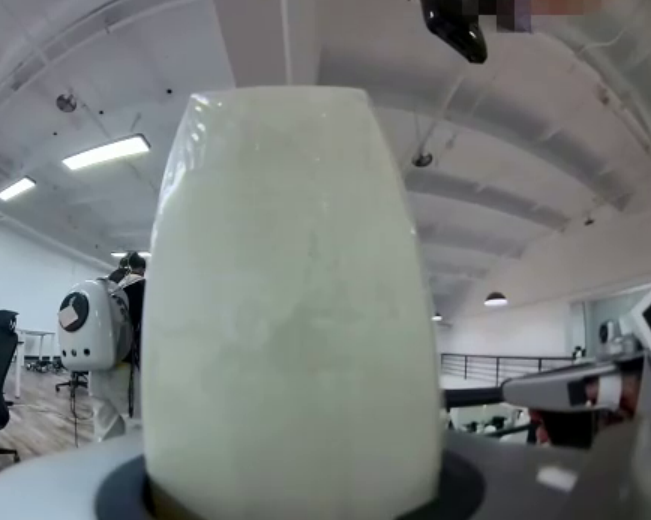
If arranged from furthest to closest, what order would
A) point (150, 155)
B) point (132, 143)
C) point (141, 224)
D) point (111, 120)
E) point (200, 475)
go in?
point (141, 224) > point (150, 155) > point (111, 120) > point (132, 143) > point (200, 475)

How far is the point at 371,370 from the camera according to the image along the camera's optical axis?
0.059m

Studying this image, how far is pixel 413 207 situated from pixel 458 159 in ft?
4.070

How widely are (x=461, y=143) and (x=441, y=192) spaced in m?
0.995

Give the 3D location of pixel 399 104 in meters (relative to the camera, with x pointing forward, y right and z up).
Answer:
(2.267, 0.822, 1.681)

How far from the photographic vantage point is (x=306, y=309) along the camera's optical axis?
0.062 meters

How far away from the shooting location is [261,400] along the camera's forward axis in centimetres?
5.1

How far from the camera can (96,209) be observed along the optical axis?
11.300 ft

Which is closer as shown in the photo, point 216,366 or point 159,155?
point 216,366

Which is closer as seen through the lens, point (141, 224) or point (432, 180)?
point (432, 180)

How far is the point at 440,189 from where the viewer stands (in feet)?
12.048

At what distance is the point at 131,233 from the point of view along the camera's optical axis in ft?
14.931

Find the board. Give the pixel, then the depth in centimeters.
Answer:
[285,324], 5.9 centimeters

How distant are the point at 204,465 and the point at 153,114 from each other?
3406 millimetres

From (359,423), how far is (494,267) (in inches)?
307.82

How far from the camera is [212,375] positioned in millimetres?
51

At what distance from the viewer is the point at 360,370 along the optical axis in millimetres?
59

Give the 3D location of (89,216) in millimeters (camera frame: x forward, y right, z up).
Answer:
(3555, -5220, 1284)
